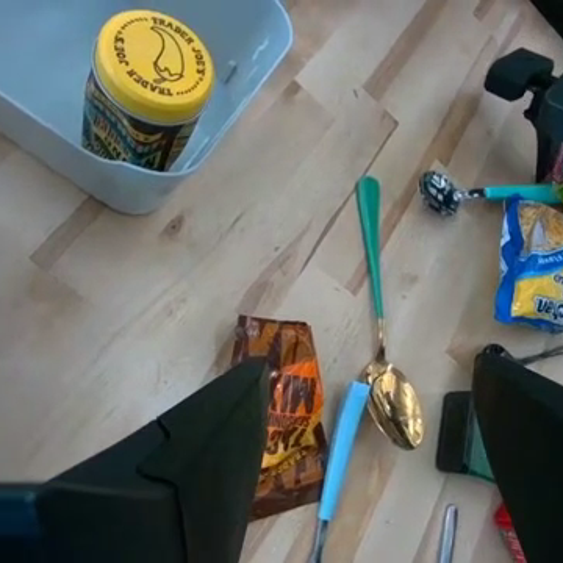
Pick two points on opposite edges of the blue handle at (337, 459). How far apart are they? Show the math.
Actual size ≈ 8.8 cm
Edges: (321, 519), (359, 382)
Size in pixels = √((359 − 321)² + (519 − 382)²) = 142 px
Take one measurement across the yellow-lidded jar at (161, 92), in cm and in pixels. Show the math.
Actual size ≈ 4.8 cm
Edges: (90, 75), (205, 103)
Size in pixels = √((205 − 90)² + (103 − 75)²) = 118 px
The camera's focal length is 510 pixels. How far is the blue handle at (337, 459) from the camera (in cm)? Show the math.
Depth = focal length × actual size ÷ size in pixels = 510 × 8.8 ÷ 142 = 31.6 cm
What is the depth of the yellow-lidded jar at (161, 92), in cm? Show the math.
Depth = focal length × actual size ÷ size in pixels = 510 × 4.8 ÷ 118 = 20.7 cm
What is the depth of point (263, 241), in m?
0.343
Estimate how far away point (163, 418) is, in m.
0.076
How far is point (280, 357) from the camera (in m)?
0.293
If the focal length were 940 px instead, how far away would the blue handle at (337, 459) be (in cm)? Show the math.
Depth = focal length × actual size ÷ size in pixels = 940 × 8.8 ÷ 142 = 58.3 cm
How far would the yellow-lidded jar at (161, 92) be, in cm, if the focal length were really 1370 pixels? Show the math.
Depth = focal length × actual size ÷ size in pixels = 1370 × 4.8 ÷ 118 = 55.7 cm
